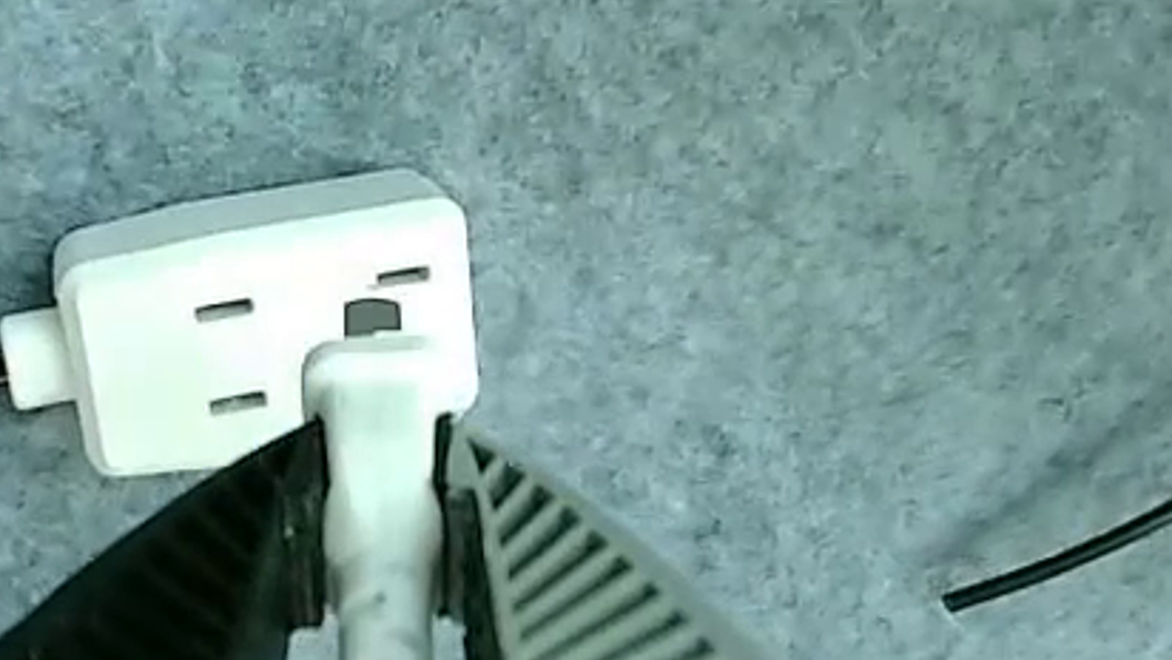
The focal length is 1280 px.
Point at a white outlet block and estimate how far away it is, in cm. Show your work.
Location: (194, 311)
Endpoints: (9, 370), (471, 286)
Apparent size = sqrt((471 - 9)^2 + (370 - 286)^2) = 470 px
True size ≈ 5.8 cm
Distance = focal length * true size / apparent size = 1280 * 5.8 / 470 = 15.8 cm
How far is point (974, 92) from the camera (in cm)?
19.6
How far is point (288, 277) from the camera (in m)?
0.153
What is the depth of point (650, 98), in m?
0.180
